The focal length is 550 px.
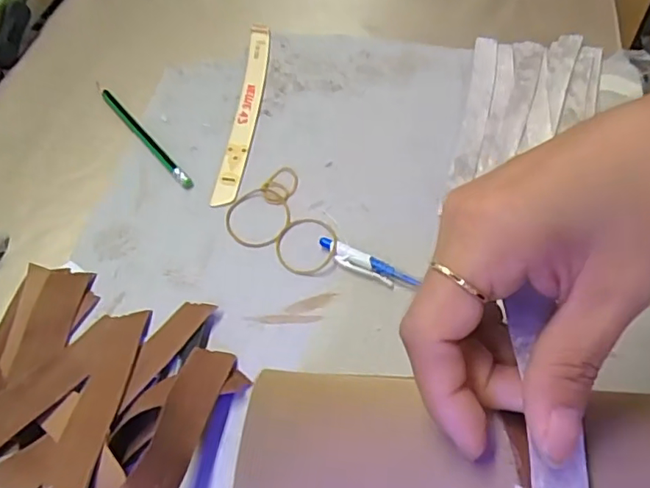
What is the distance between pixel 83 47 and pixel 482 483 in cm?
49.0

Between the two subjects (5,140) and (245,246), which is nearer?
(245,246)

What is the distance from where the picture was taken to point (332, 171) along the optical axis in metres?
0.415

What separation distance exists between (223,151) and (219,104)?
0.165 ft

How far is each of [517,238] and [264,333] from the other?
216 mm

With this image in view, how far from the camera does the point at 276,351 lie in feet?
1.113

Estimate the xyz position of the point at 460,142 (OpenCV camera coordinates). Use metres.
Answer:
(0.104, -0.077, 0.424)

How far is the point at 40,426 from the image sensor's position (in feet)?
0.998

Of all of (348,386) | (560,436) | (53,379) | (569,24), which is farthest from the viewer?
(569,24)

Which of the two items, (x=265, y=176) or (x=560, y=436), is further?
(x=265, y=176)

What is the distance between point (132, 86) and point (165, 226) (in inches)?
6.23

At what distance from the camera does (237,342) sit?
1.122ft

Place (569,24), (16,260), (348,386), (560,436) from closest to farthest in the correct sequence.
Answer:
(560,436)
(348,386)
(16,260)
(569,24)

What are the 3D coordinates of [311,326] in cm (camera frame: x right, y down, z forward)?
(-0.9, 5.2, 34.8)

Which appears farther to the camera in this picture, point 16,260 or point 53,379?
point 16,260

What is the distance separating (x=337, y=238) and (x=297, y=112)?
5.18 inches

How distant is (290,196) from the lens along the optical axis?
0.401 metres

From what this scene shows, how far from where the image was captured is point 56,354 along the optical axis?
33.3cm

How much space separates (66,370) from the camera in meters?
0.328

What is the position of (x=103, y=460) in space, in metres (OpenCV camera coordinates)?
(-0.112, 0.110, 0.281)

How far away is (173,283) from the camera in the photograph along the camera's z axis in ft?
1.200

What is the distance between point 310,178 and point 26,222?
8.11 inches

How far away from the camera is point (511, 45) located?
478 millimetres
